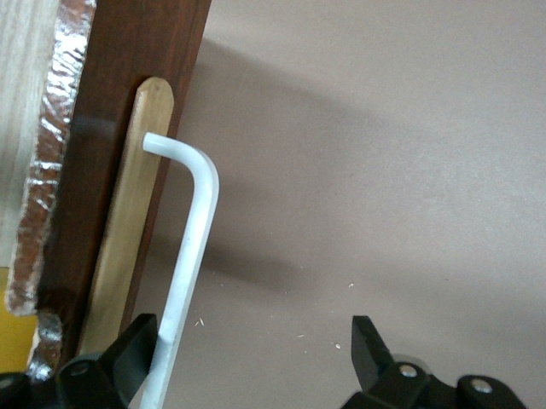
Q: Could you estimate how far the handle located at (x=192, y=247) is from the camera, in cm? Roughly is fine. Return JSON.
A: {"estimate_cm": 13}
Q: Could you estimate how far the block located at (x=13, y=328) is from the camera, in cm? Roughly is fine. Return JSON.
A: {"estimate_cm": 16}
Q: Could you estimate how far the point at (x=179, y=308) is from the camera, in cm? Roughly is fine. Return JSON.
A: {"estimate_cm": 13}
